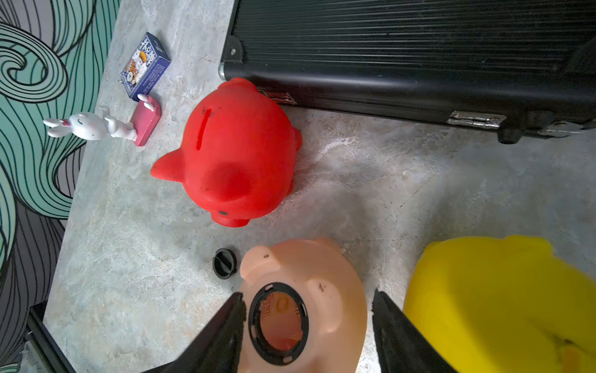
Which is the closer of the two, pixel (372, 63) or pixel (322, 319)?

pixel (322, 319)

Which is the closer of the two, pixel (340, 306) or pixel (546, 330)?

pixel (546, 330)

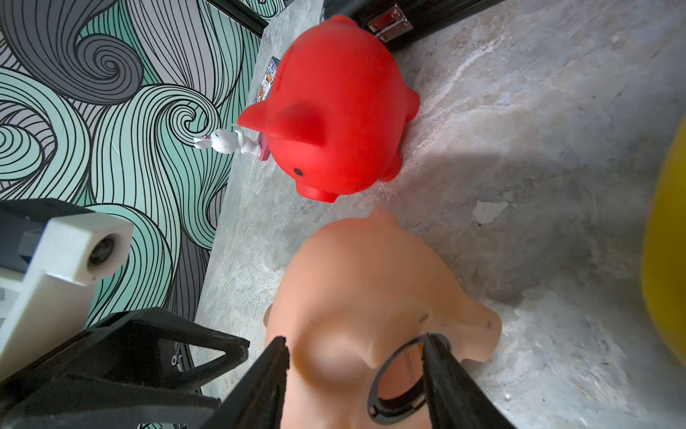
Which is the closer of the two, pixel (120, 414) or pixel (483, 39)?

pixel (120, 414)

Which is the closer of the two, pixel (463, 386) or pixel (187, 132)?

pixel (463, 386)

